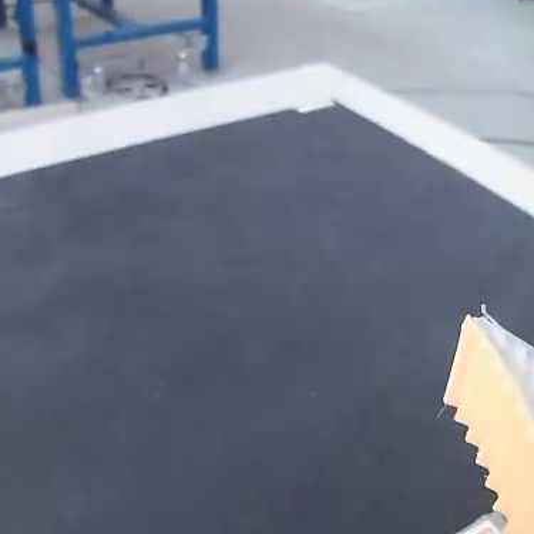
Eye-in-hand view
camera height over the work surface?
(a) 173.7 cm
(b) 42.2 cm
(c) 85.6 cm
(b)
